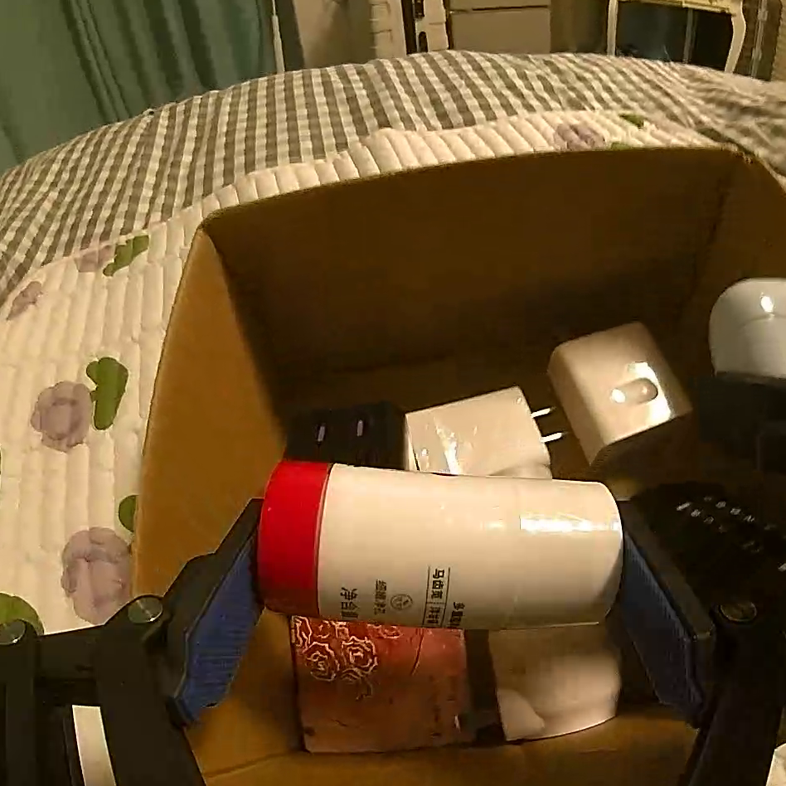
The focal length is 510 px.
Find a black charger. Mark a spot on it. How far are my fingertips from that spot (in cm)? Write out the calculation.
Where the fingertips would meet: pixel (438, 506), depth ≈ 13.1 cm
Black charger: pixel (342, 429), depth ≈ 16.9 cm
Ahead = object depth - fingertip depth = 16.9 - 13.1 = 3.8 cm
Right of the fingertips ≈ -3.2 cm
Down from the fingertips ≈ -1.6 cm
Total distance = √(ahead² + right² + down²) = √(3.8² + (-3.2)² + (-1.6)²) = 5.2 cm
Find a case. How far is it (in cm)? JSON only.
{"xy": [782, 337], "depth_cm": 9.8}
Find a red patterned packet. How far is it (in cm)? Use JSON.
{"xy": [376, 685], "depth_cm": 16.2}
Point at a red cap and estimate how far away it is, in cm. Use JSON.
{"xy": [293, 541], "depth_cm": 9.3}
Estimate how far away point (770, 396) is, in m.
0.09
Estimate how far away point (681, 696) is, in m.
0.06
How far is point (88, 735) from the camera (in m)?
0.13
